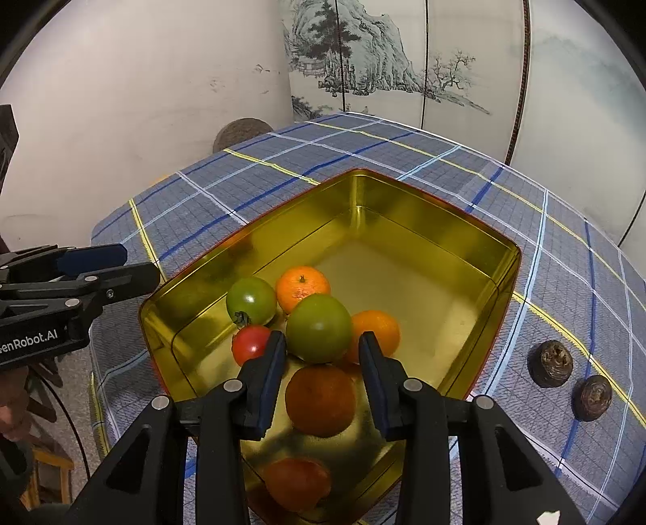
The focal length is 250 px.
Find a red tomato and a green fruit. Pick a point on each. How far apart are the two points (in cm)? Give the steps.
Red tomato: pixel (250, 341), depth ≈ 14.0 cm
Green fruit: pixel (319, 325), depth ≈ 11.2 cm
Difference in the image plane ≈ 4.5 cm
Depth difference = 14.0 − 11.2 = 2.8 cm
Distance = √(difference in the image plane² + depth difference²) = √(4.5² + 2.8²) = 5.3 cm
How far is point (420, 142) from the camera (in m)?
0.409
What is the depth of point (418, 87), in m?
0.791
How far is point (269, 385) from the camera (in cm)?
7.7
